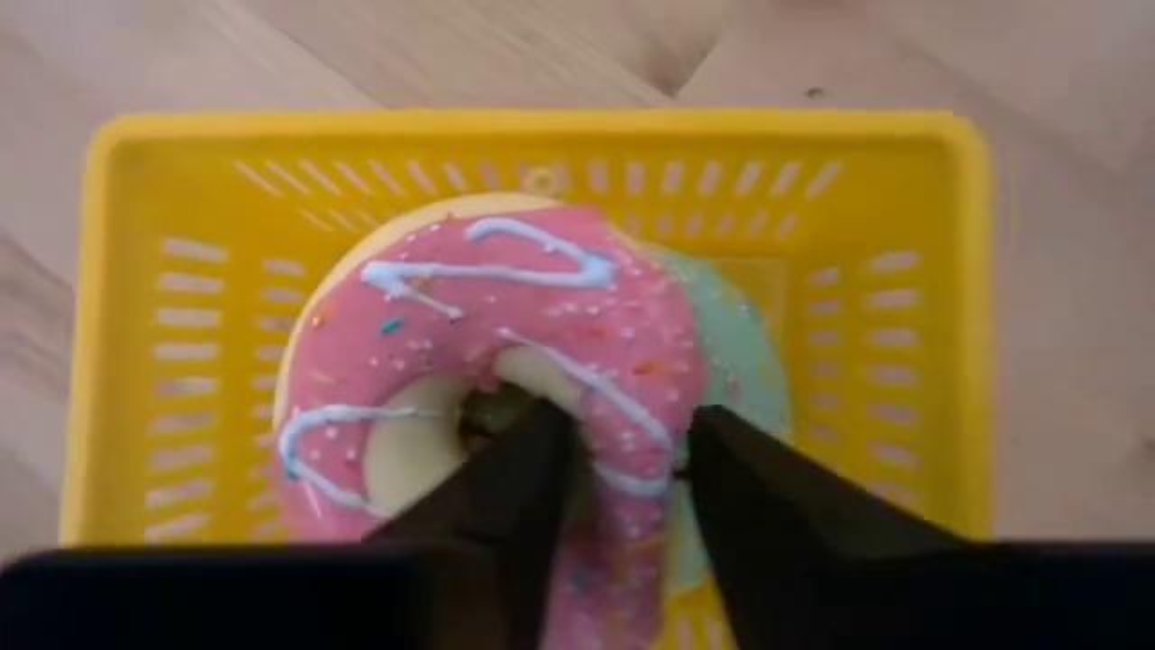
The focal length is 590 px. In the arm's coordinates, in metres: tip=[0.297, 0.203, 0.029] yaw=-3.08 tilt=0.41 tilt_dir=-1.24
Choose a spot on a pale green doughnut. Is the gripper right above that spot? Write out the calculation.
Pale green doughnut: at (749, 390)
Spot straight below the gripper: (632, 421)
Offset right in the image ≈ 0.023 m
Offset up in the image ≈ 0.006 m
Image right, in the arm's axes = (cos(yaw), sin(yaw)) = (cos(-3.08), sin(-3.08)) = (-0.998, -0.062)
Image up, in the arm's axes = (-sin(yaw), cos(yaw)) = (0.062, -0.998)
Move = offset right × image right + offset up × image up = 0.023 × (-0.998, -0.062) + 0.006 × (0.062, -0.998) = (-0.023, -0.007) m
Goal = tip + move = (0.297, 0.203) + (-0.023, -0.007) = (0.274, 0.196) m
Distance to move = √((-0.023)² + (-0.007)²) = 0.024 m
Lined up (within 0.02 m)? 0.024 ≥ 0.02, so no
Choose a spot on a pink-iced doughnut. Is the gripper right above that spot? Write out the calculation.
Pink-iced doughnut: at (524, 362)
Spot straight below the gripper: (632, 421)
Offset right in the image ≈ -0.016 m
Offset up in the image ≈ 0.012 m
Image right, in the arm's axes = (cos(yaw), sin(yaw)) = (cos(-3.08), sin(-3.08)) = (-0.998, -0.062)
Image up, in the arm's axes = (-sin(yaw), cos(yaw)) = (0.062, -0.998)
Move = offset right × image right + offset up × image up = -0.016 × (-0.998, -0.062) + 0.012 × (0.062, -0.998) = (0.017, -0.011) m
Goal = tip + move = (0.297, 0.203) + (0.017, -0.011) = (0.314, 0.192) m
Distance to move = √(0.017² + (-0.011)²) = 0.02025 m
Lined up (within 0.02 m)? 0.02025 ≥ 0.02, so no
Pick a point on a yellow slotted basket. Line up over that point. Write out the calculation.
Yellow slotted basket: at (181, 325)
Spot straight below the gripper: (632, 421)
Offset right in the image ≈ -0.091 m
Offset up in the image ≈ 0.018 m
Image right, in the arm's axes = (cos(yaw), sin(yaw)) = (cos(-3.08), sin(-3.08)) = (-0.998, -0.062)
Image up, in the arm's axes = (-sin(yaw), cos(yaw)) = (0.062, -0.998)
Move = offset right × image right + offset up × image up = -0.091 × (-0.998, -0.062) + 0.018 × (0.062, -0.998) = (0.092, -0.012) m
Goal = tip + move = (0.297, 0.203) + (0.092, -0.012) = (0.389, 0.191) m
Distance to move = √(0.092² + (-0.012)²) = 0.093 m
Already lined up (within 0.02 m)? 0.093 ≥ 0.02, so no
